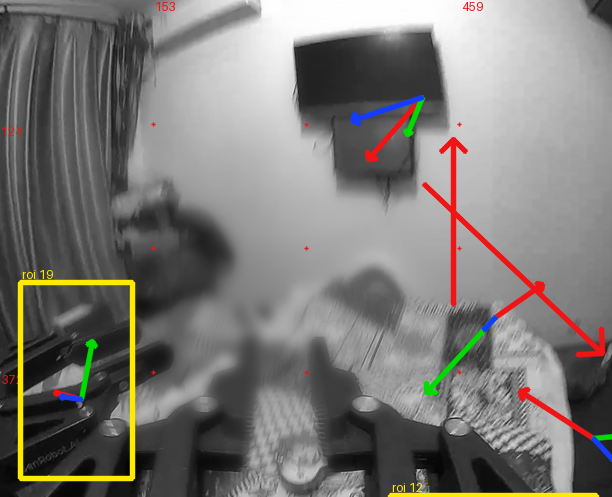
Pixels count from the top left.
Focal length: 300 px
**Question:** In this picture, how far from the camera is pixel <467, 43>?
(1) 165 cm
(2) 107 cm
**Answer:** (2) 107 cm

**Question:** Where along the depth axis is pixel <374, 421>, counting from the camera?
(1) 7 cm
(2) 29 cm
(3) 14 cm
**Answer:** (1) 7 cm

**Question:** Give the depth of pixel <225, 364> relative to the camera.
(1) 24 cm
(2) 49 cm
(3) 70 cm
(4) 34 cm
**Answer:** (3) 70 cm

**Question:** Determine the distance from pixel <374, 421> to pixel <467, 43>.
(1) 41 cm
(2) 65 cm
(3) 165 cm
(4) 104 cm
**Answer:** (3) 165 cm

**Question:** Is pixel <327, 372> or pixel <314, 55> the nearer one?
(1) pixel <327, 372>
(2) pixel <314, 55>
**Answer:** (1) pixel <327, 372>

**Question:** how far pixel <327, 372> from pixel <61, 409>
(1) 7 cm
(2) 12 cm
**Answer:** (2) 12 cm

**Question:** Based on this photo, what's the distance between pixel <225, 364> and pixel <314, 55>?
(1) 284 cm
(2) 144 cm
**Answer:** (2) 144 cm

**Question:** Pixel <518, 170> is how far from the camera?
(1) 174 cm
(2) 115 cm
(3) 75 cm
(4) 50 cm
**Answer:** (2) 115 cm

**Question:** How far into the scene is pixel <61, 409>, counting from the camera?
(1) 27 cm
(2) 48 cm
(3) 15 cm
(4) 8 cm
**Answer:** (4) 8 cm

